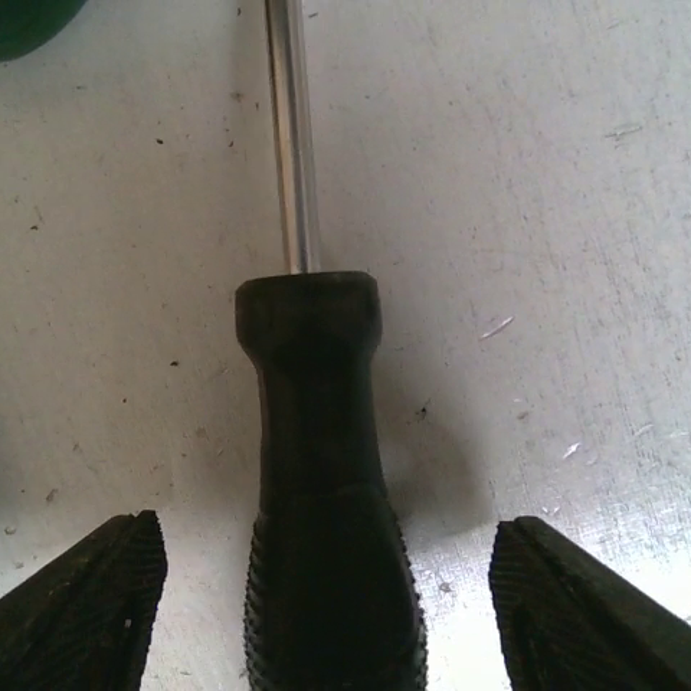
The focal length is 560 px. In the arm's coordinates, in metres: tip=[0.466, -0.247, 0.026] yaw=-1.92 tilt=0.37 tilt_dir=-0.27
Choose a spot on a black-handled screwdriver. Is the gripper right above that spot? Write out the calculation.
Black-handled screwdriver: at (315, 389)
Where the gripper would land: (332, 549)
Gap right in the picture ≈ -0.002 m
Gap up in the picture ≈ 0.028 m
Picture right, in the arm's axes = (cos(yaw), sin(yaw)) = (cos(-1.92), sin(-1.92)) = (-0.342, -0.940)
Picture up, in the arm's axes = (-sin(yaw), cos(yaw)) = (0.940, -0.342)
Move = gap right × picture right + gap up × picture up = -0.002 × (-0.342, -0.940) + 0.028 × (0.940, -0.342) = (0.027, -0.008) m
Target = tip + move = (0.466, -0.247) + (0.027, -0.008) = (0.493, -0.255) m
Length of the move = √(0.027² + (-0.008)²) = 0.028 m
Lined up (within 0.02 m)? 0.028 ≥ 0.02, so no
